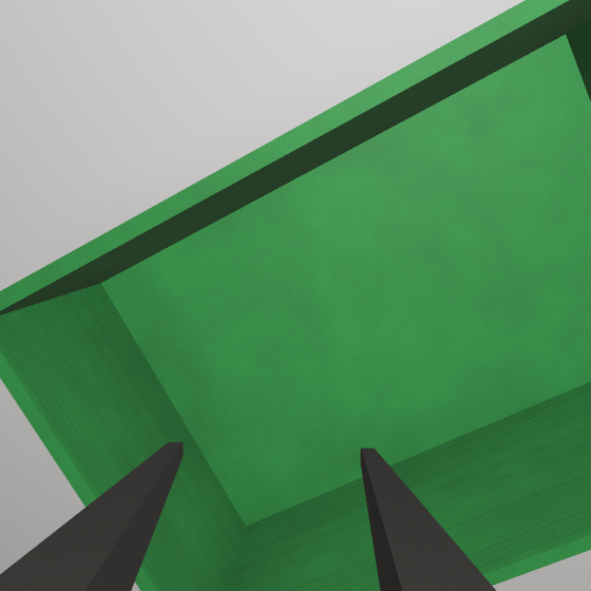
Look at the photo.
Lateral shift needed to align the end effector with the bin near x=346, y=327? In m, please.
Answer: To line the gripper up with the bin, it needs to move 0.034 m right.
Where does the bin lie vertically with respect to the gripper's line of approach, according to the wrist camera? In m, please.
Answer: In the end effector frame, the vertical misalignment between the approach axis and the bin is 0.013 m up.
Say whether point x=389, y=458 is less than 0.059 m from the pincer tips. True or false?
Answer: false
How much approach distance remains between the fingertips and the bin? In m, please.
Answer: Measured along the approach axis, the fingertips are short of the bin by 0.094 m.
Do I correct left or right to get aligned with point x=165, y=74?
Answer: The side of the gripper that point x=165, y=74 is on is the left.
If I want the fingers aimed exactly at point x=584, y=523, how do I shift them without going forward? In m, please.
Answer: In the wrist camera view, aligning the jaws with point x=584, y=523 takes a move of 0.116 m right and 0.036 m down.
